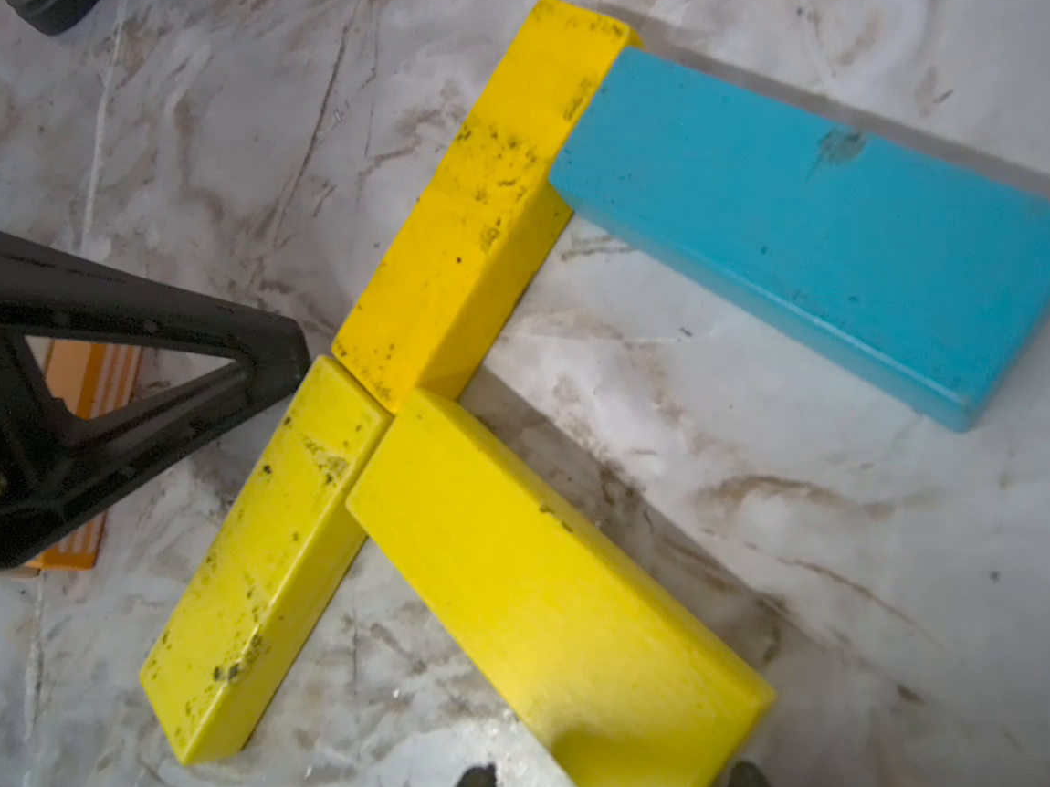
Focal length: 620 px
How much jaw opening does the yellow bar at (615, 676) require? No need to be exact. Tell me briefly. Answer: Just about 3 centimetres.
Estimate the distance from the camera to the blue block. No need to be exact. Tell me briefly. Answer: Close to 9 centimetres.
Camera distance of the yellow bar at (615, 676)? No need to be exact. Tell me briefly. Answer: Estimated at 10 centimetres.
